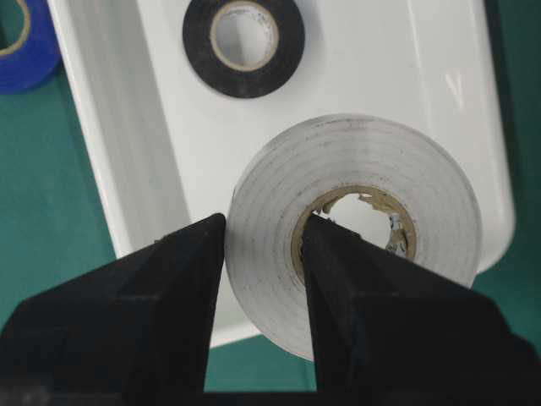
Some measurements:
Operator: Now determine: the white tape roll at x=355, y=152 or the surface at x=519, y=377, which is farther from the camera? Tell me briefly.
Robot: That would be the white tape roll at x=355, y=152.
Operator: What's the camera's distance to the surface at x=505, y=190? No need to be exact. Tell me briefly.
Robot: I'd say 313 millimetres.
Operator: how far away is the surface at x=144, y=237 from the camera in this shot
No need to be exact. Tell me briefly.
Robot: Roughly 295 millimetres from the viewpoint.
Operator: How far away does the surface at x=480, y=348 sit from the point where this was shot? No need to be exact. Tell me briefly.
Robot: I'd say 78 millimetres.
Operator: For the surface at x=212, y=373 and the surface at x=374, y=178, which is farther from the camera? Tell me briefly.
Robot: The surface at x=212, y=373 lies farther out.
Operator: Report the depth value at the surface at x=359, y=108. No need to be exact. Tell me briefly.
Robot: 328 millimetres, roughly.
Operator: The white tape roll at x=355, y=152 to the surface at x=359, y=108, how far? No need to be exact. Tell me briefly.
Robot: That's roughly 188 millimetres.
